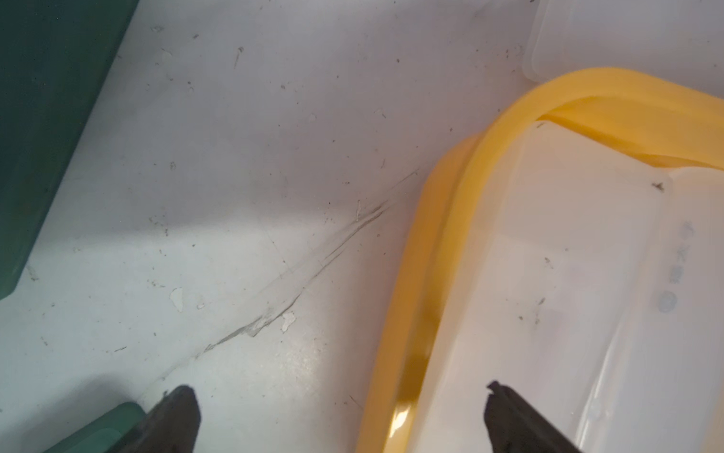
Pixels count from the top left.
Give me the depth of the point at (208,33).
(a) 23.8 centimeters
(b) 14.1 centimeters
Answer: (b) 14.1 centimeters
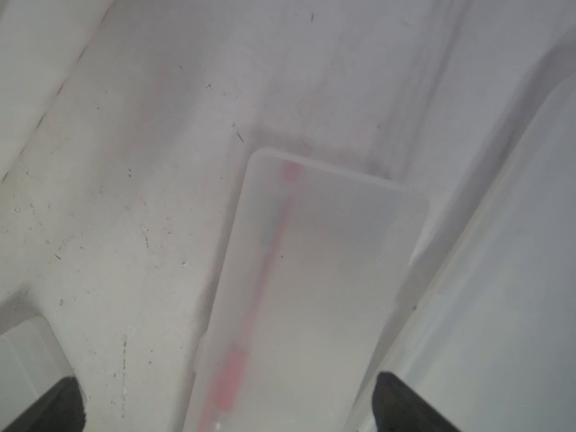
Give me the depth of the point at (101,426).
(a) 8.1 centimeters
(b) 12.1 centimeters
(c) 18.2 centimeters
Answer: (c) 18.2 centimeters
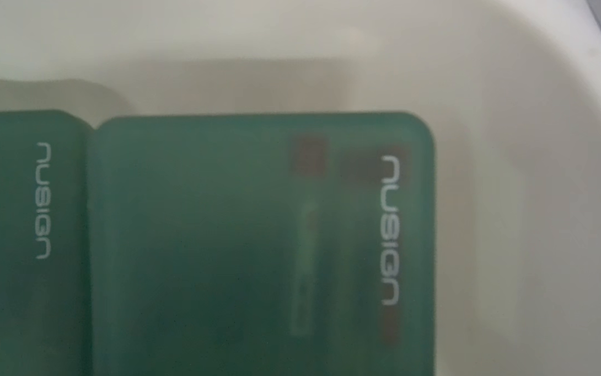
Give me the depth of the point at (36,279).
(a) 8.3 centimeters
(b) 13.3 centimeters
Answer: (a) 8.3 centimeters
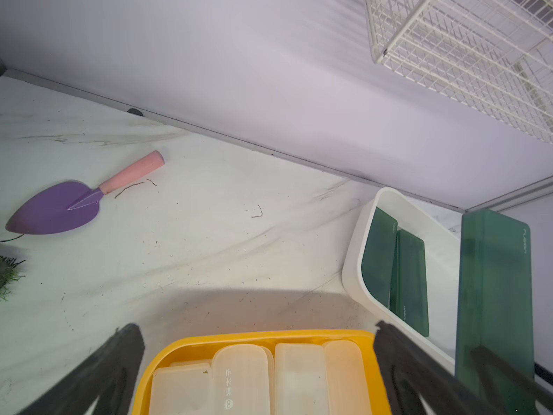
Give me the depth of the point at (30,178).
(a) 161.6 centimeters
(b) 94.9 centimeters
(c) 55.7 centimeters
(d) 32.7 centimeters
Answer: (d) 32.7 centimeters
